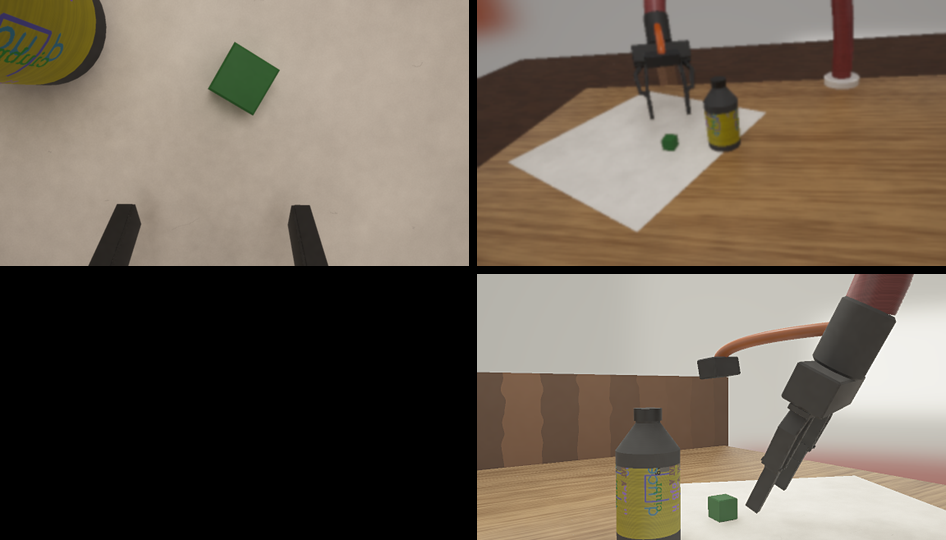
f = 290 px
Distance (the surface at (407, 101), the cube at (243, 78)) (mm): 112
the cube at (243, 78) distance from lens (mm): 147
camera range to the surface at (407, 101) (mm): 183
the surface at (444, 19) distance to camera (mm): 178
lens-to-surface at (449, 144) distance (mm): 189
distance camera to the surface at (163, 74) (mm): 170
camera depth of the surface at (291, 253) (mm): 192
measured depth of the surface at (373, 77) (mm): 180
